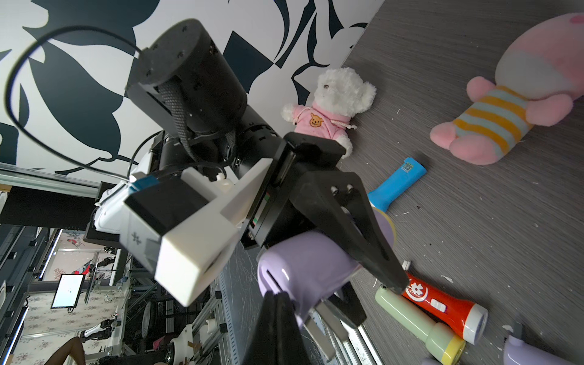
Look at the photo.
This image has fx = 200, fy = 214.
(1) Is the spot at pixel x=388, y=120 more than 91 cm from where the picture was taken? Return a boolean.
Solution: false
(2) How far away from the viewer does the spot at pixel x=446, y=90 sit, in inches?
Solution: 14.9
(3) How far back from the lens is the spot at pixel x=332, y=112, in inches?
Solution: 18.9
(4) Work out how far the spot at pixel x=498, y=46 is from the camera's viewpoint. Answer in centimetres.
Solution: 33.7
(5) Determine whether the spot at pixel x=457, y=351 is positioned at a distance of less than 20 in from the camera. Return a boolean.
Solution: true
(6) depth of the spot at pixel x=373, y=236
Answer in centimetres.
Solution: 13.5
